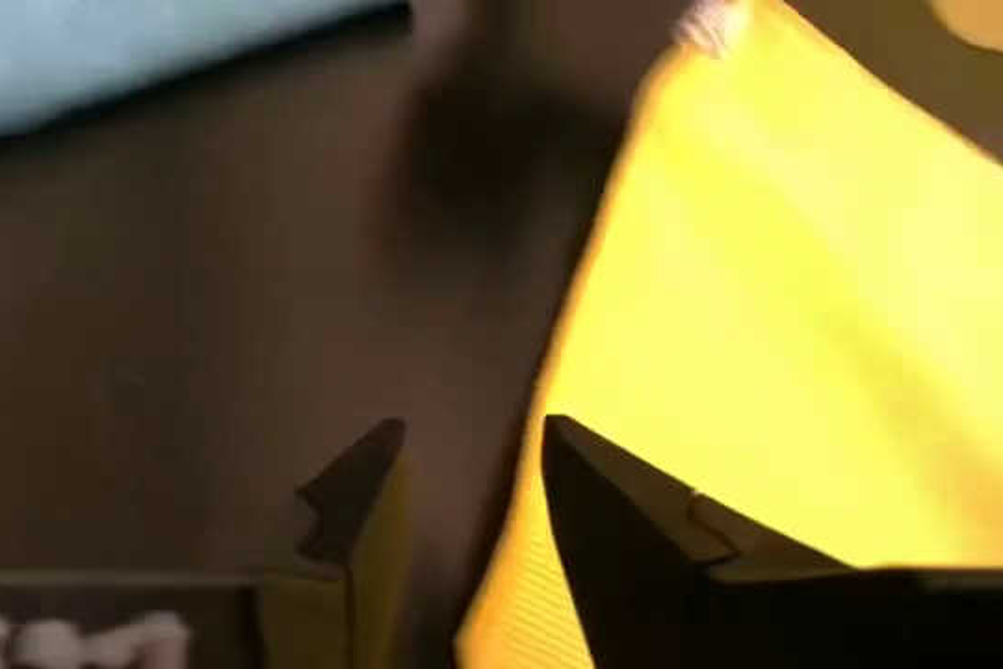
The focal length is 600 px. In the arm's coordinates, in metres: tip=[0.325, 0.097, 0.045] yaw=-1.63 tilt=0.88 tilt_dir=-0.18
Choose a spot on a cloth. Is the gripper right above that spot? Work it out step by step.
Cloth: pixel (0, 62)
Spot straight below the gripper: (424, 513)
Error right in the image ≈ -0.134 m
Error up in the image ≈ 0.125 m
Image right, in the arm's axes = (cos(yaw), sin(yaw)) = (cos(-1.63), sin(-1.63)) = (-0.059, -0.998)
Image up, in the arm's axes = (-sin(yaw), cos(yaw)) = (0.998, -0.059)
Move = error right × image right + error up × image up = -0.134 × (-0.059, -0.998) + 0.125 × (0.998, -0.059) = (0.133, 0.126) m
New position = tip + move = (0.325, 0.097) + (0.133, 0.126) = (0.458, 0.223) m
Distance to move = √(0.133² + 0.126²) = 0.183 m
Lined up (within 0.02 m)? 0.183 ≥ 0.02, so no
